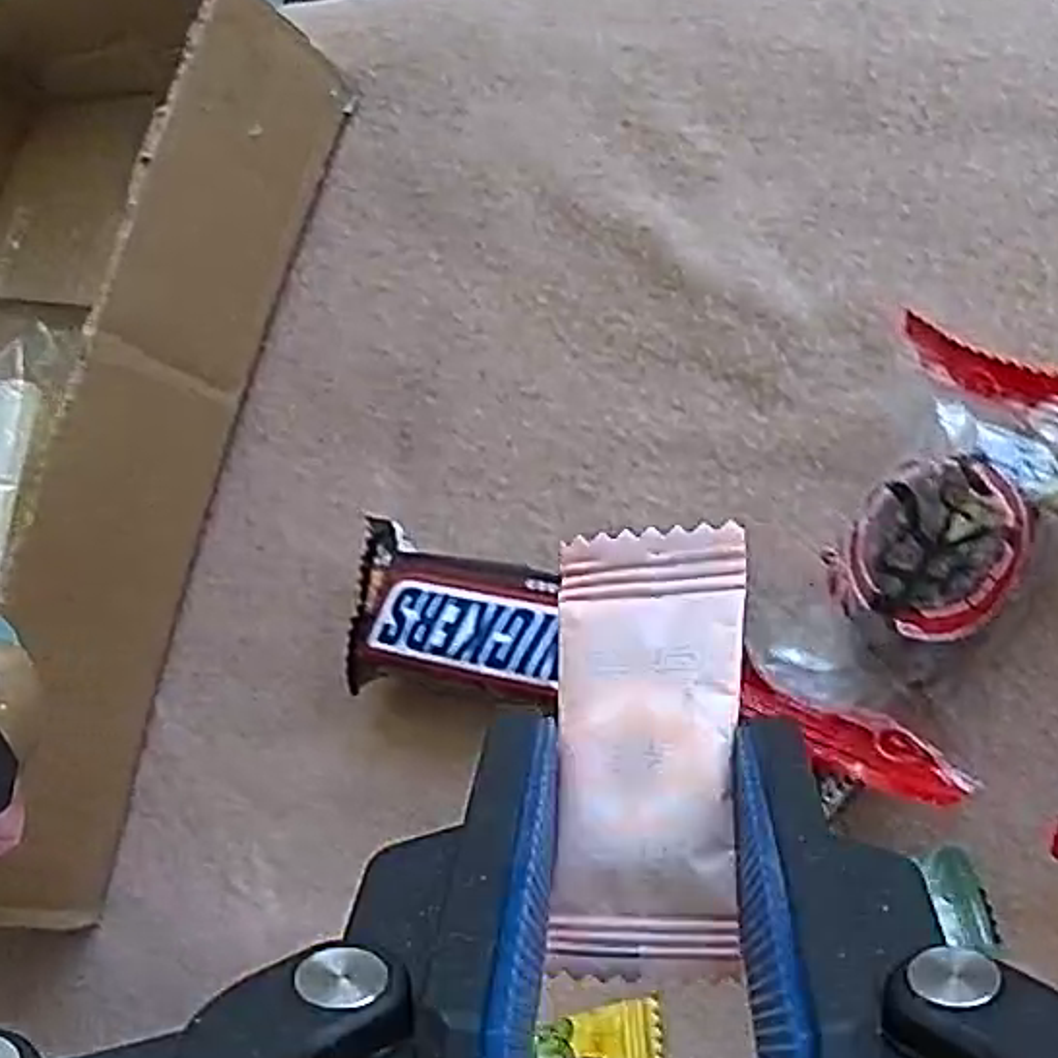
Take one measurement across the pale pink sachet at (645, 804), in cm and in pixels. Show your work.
True size ≈ 4.7 cm
Opposite edges: (641, 958), (653, 530)
Apparent size = √((653 - 641)² + (958 - 530)²) = 428 px
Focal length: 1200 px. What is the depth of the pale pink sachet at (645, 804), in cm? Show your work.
Distance = focal length × true size / apparent size = 1200 × 4.7 / 428 = 13.2 cm
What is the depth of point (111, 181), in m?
0.358
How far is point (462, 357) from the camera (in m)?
0.283
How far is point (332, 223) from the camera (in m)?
0.319
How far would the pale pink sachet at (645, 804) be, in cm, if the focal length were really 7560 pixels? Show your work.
Distance = focal length × true size / apparent size = 7560 × 4.7 / 428 = 83.0 cm
